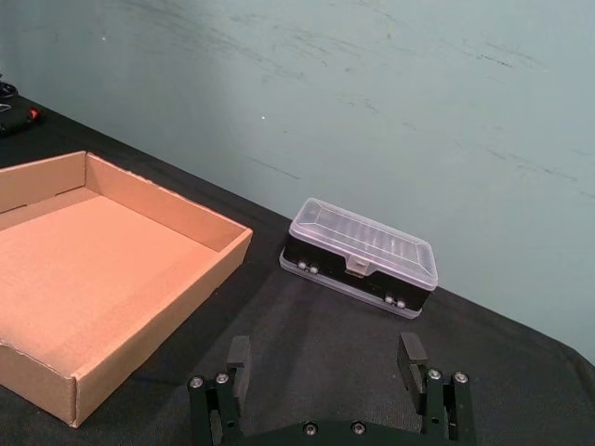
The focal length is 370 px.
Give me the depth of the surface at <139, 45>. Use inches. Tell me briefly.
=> Along the camera's viewing axis, the surface at <139, 45> is 30.0 inches out.
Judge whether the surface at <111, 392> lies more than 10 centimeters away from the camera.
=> Yes.
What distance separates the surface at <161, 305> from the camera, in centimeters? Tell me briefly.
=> The surface at <161, 305> has a depth from the camera of 23.2 centimeters.
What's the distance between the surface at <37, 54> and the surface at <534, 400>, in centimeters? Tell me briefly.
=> The surface at <534, 400> lies at a distance from the surface at <37, 54> of about 114.1 centimeters.
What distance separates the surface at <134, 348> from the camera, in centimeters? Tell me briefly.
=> In this image, the depth of the surface at <134, 348> is roughly 21.5 centimeters.
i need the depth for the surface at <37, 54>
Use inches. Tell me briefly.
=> Relative to the camera, the surface at <37, 54> sits at a depth of 34.0 inches.
